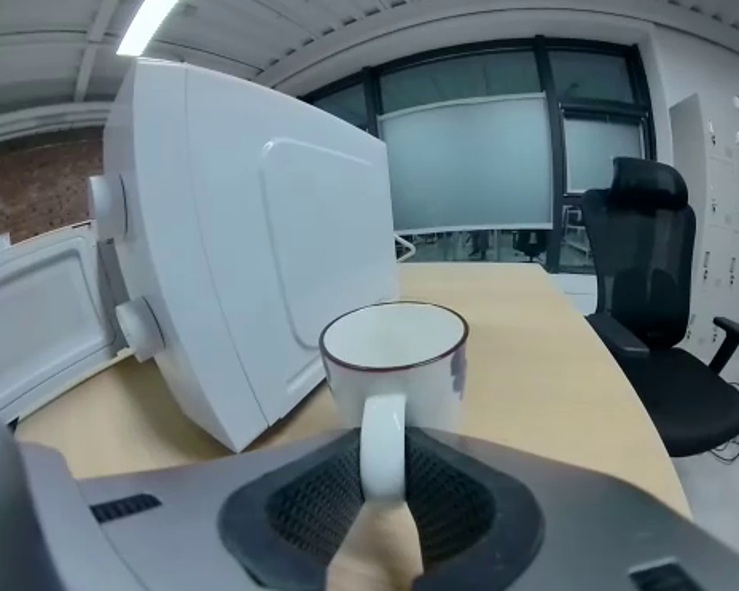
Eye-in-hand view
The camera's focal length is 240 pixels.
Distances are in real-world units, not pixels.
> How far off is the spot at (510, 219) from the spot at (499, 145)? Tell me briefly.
Straight line: 74 cm.
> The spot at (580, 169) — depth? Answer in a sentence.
I'd estimate 167 cm.
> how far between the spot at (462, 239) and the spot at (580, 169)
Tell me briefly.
Around 140 cm, point to point.
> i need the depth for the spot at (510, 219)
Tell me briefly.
Around 215 cm.
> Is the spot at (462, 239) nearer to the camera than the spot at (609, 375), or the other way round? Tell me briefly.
Going with the spot at (609, 375).
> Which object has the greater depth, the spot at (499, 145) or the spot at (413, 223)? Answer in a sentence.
That's the spot at (413, 223).
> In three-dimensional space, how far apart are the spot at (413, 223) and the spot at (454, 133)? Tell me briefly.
Roughly 106 cm.
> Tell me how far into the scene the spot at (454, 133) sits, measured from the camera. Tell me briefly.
About 211 cm.
